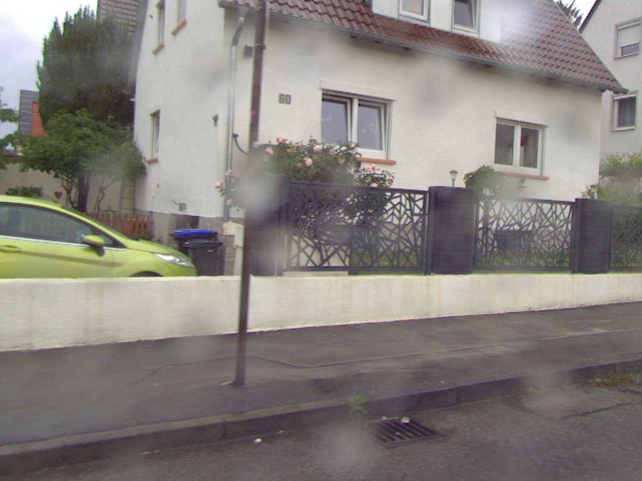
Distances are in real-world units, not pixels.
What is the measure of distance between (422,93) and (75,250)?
7.76 metres

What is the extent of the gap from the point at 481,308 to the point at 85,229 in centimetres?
517

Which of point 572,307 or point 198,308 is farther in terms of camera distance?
point 572,307

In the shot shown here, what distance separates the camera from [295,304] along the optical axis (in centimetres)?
671

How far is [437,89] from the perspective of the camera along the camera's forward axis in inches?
484

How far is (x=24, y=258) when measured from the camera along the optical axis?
6844 millimetres

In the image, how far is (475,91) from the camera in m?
12.8

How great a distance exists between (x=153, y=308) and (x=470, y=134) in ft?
29.5

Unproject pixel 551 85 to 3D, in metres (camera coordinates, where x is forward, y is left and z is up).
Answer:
(13.89, -5.59, 3.60)

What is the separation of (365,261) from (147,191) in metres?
8.40

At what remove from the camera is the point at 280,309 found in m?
6.57

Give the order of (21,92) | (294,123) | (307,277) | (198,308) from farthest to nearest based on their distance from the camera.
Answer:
(21,92), (294,123), (307,277), (198,308)

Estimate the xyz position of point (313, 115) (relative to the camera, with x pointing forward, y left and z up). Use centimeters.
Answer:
(1099, 14, 228)

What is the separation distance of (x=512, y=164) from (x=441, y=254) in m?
6.95

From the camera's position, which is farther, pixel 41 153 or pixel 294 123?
pixel 41 153

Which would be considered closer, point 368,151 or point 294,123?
point 294,123

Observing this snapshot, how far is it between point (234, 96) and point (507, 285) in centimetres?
557

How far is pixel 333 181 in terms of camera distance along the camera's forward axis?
8033 millimetres

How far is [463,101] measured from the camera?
12683 mm

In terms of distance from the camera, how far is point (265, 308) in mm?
6493

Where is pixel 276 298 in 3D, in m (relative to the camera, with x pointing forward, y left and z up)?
(6.56, 0.49, -0.61)

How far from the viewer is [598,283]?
895 cm

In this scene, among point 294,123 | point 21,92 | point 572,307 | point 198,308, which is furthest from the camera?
point 21,92
